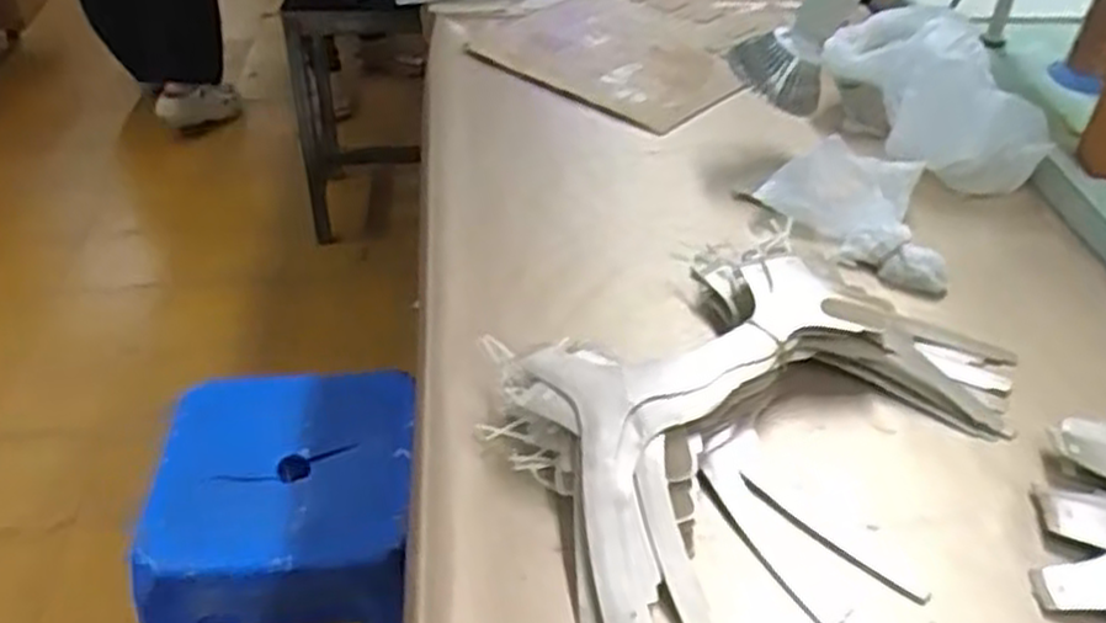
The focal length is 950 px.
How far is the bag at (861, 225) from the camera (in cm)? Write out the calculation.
Edge pixels: (756, 188), (946, 291)
Actual size ≈ 17.1 cm
Size in the image = √((946 − 756)² + (291 − 188)²) = 216 px
Depth = focal length × actual size ÷ size in the image = 950 × 17.1 ÷ 216 = 75.2 cm
